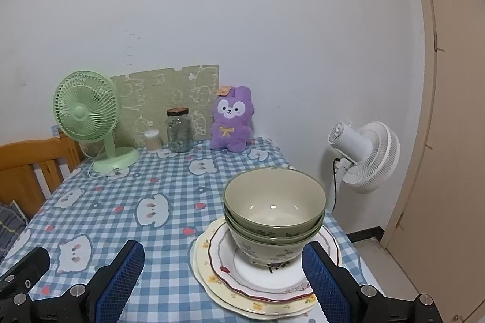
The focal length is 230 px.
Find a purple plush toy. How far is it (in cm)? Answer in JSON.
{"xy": [233, 112], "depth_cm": 68.5}
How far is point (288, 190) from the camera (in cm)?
30.1
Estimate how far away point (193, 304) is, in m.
0.27
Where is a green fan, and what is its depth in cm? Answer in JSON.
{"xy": [85, 99], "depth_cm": 48.2}
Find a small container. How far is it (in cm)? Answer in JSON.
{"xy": [180, 136], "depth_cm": 71.1}
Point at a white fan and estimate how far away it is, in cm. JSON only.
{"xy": [369, 148], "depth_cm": 67.8}
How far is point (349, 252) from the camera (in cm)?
32.7
